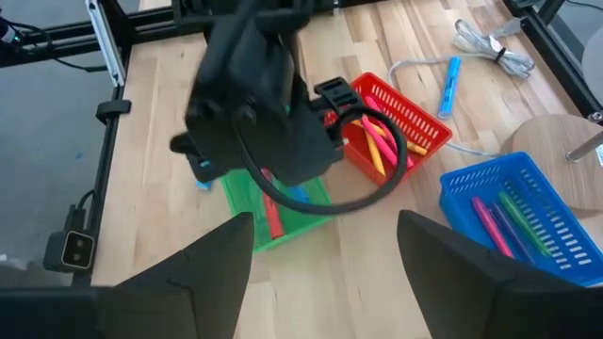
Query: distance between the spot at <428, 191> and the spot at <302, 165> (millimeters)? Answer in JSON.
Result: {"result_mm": 259}
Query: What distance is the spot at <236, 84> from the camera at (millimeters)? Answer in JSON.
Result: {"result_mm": 150}
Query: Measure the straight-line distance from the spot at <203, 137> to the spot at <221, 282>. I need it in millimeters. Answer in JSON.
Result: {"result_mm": 123}
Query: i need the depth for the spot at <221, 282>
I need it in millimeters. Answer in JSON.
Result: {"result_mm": 71}
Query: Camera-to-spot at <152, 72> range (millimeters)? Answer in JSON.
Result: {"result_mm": 576}
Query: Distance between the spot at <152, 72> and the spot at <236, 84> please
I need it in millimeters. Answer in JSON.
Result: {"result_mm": 513}
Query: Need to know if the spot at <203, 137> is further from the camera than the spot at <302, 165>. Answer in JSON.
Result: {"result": false}
